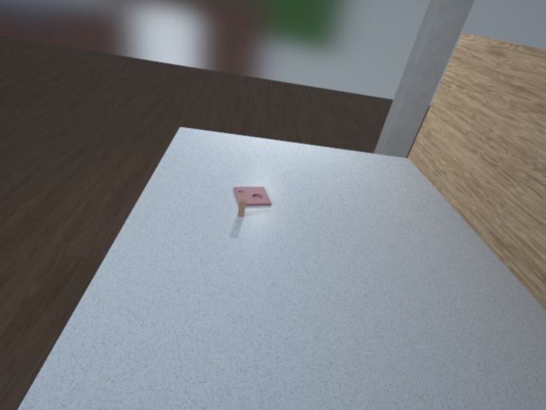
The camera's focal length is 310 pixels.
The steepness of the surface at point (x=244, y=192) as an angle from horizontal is 2°.
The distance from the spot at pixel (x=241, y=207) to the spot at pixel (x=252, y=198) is 98mm.
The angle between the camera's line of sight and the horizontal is 33°.
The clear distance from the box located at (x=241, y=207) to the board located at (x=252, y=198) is 36mm.
